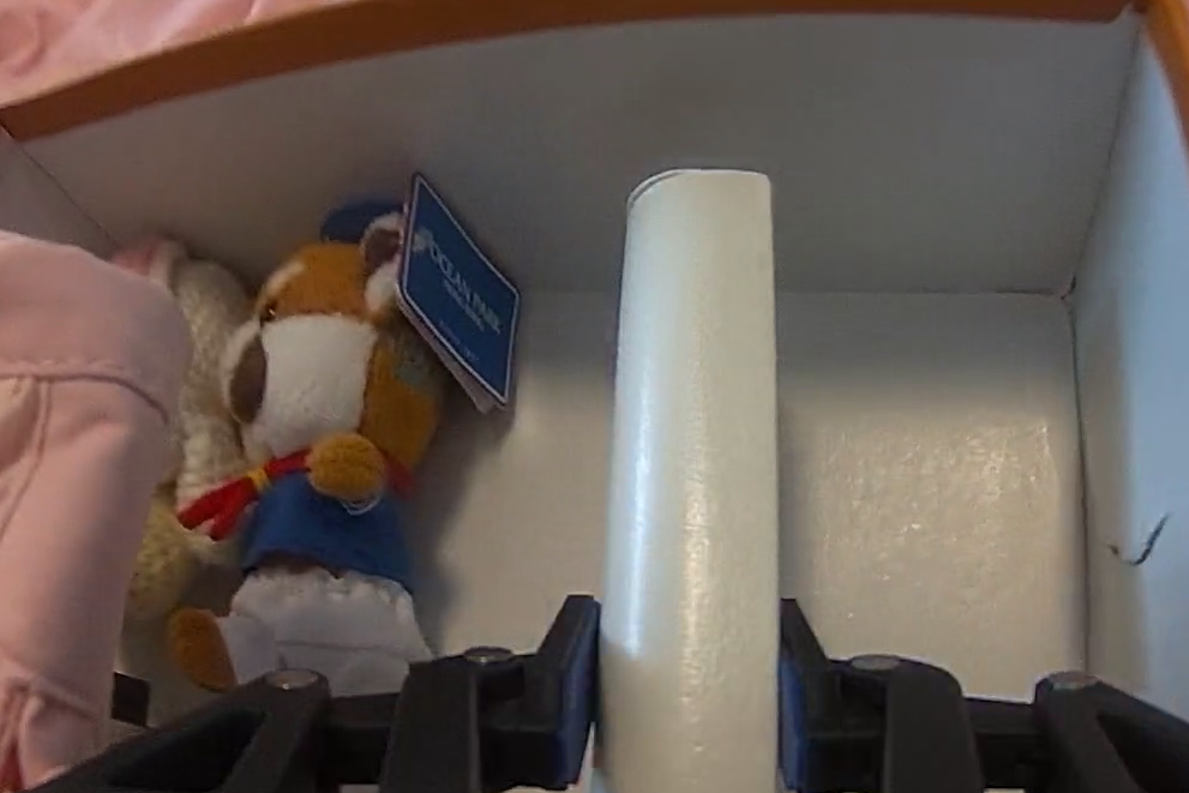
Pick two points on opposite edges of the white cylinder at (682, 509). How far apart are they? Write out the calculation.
Real size ≈ 2.5 cm
Edge pixels: (607, 509), (778, 511)
Size in the image = √((778 - 607)² + (511 - 509)²) = 171 px
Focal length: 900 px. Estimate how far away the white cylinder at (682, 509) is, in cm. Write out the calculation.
Distance = focal length · real size / size in the image = 900 · 2.5 / 171 = 13.2 cm
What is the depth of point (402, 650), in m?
0.197
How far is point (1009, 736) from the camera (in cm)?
8.5
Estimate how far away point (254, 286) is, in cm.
26.4
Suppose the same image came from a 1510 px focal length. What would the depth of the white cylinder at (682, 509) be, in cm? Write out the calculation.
Distance = focal length · real size / size in the image = 1510 · 2.5 / 171 = 22.1 cm
